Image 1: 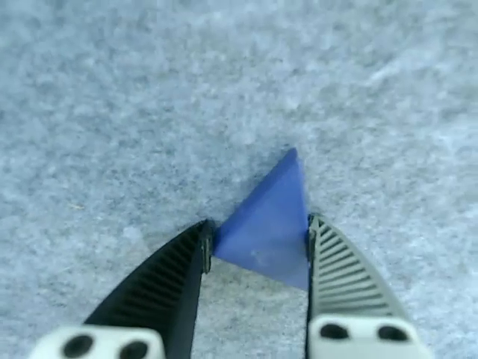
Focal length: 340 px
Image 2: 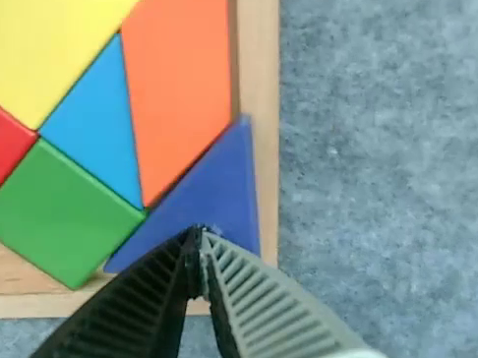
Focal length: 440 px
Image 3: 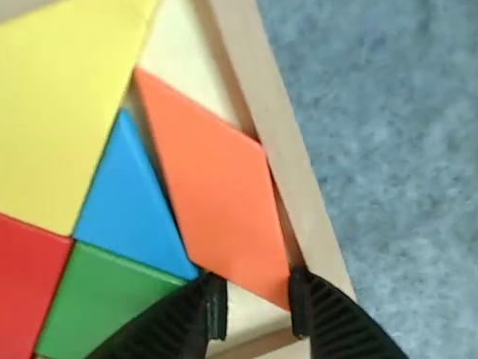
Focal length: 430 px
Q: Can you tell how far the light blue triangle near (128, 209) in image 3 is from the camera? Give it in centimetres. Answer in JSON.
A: {"estimate_cm": 10.9}
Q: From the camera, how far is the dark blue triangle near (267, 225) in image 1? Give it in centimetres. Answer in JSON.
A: {"estimate_cm": 11.0}
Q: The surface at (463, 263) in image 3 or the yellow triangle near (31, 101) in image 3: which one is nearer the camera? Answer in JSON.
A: {"estimate": "yellow triangle near (31, 101) in image 3"}
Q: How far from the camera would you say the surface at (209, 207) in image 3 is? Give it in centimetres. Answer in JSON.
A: {"estimate_cm": 11.1}
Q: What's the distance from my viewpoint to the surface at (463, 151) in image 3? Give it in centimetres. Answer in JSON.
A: {"estimate_cm": 11.6}
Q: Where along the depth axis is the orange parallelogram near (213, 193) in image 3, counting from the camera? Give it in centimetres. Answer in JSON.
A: {"estimate_cm": 11.0}
